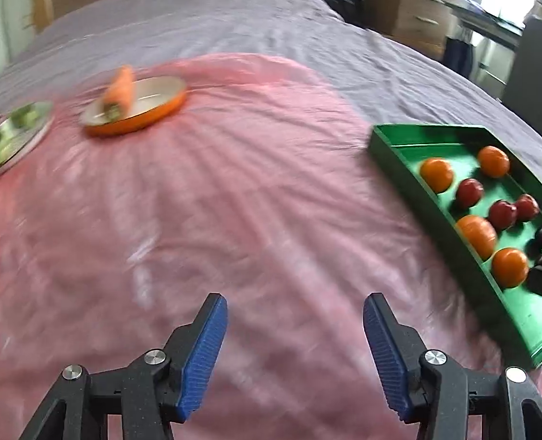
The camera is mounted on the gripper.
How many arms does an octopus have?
An octopus has eight arms.

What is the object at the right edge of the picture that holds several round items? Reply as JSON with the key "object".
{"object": "green tray"}

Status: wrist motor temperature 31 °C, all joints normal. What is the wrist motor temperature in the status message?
The wrist motor temperature is 31 °C.

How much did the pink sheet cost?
I can't tell what the pink sheet cost from a photo.

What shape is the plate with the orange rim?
The plate is round.

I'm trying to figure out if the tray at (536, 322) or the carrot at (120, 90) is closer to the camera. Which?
Looks like the tray.

